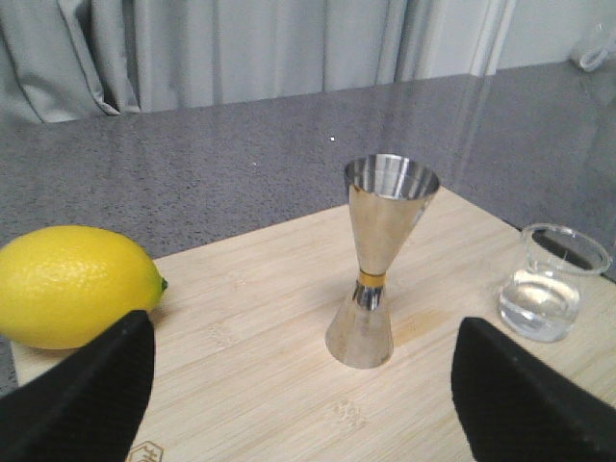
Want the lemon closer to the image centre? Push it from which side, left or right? left
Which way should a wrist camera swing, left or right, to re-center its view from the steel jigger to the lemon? left
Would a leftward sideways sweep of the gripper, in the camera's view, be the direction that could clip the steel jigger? no
